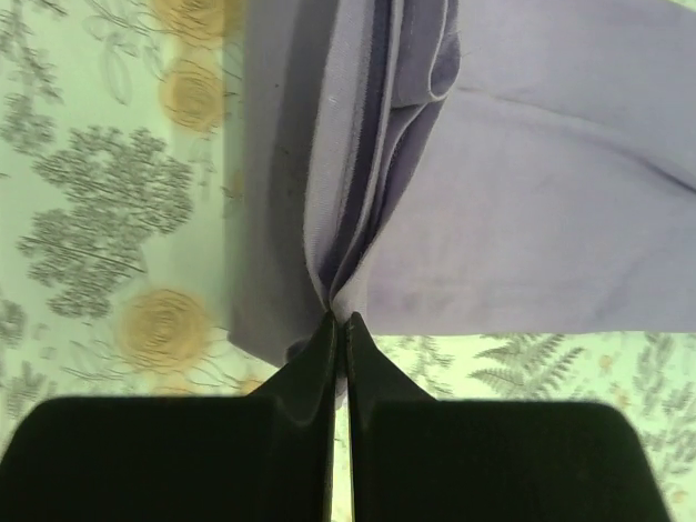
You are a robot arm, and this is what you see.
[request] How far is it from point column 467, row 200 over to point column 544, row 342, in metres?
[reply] 0.113 m.
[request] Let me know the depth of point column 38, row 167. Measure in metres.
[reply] 0.173 m.
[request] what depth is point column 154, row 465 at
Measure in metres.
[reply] 0.031 m.
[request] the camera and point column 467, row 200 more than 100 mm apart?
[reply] Yes.
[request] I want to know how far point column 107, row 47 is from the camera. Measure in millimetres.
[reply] 175 mm.
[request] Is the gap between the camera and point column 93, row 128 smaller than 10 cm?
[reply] No.
